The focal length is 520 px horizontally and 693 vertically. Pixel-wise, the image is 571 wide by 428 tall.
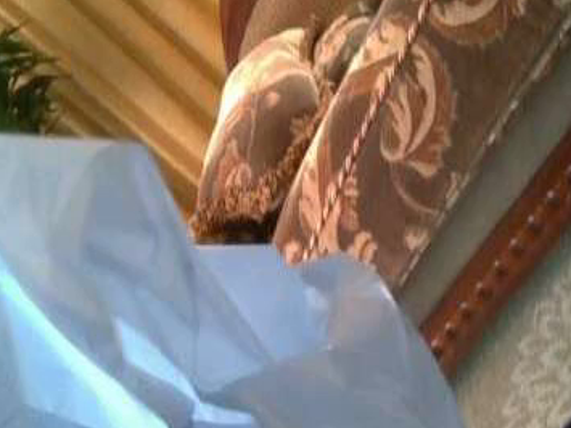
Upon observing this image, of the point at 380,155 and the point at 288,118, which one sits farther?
the point at 288,118

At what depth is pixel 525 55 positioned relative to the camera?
2.319 feet

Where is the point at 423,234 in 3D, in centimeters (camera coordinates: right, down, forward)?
(21.5, 2.5, 81.6)

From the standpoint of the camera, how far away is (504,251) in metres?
0.872

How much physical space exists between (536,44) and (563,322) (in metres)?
0.368

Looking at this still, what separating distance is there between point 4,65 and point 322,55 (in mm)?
1329

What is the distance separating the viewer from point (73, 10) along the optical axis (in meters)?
2.469

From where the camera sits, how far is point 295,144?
1.007 meters

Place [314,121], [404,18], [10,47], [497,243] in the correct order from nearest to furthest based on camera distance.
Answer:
[404,18]
[497,243]
[314,121]
[10,47]

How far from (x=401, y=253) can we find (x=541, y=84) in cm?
26.4

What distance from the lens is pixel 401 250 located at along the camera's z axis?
0.829m

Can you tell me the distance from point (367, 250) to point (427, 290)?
0.162m

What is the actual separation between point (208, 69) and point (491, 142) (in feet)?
6.370

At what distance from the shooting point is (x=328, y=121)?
87.5 cm

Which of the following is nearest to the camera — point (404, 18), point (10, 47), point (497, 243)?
point (404, 18)

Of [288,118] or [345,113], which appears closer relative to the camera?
[345,113]

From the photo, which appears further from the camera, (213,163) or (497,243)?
(213,163)

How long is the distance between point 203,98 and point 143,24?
14.25 inches

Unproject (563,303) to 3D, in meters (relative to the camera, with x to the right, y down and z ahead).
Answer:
(0.475, 0.115, 0.884)

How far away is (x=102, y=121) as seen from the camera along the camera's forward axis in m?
2.615

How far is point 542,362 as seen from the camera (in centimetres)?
86.0

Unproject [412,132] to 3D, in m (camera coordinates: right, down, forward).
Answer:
(0.186, -0.088, 0.780)

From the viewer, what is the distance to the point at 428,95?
76.1 centimetres
